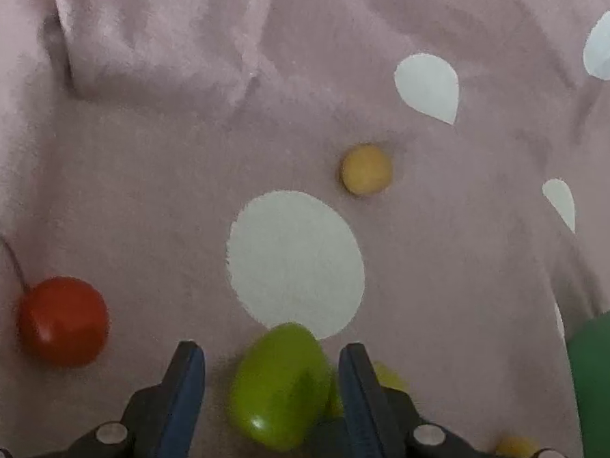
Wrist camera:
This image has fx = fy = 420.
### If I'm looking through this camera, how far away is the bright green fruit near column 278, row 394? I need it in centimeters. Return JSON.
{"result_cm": 12.6}

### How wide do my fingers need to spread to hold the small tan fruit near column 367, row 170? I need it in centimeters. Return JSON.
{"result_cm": 2.9}

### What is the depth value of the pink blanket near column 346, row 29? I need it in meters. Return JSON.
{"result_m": 0.227}

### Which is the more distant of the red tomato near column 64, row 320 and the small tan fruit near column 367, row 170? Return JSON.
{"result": "small tan fruit"}

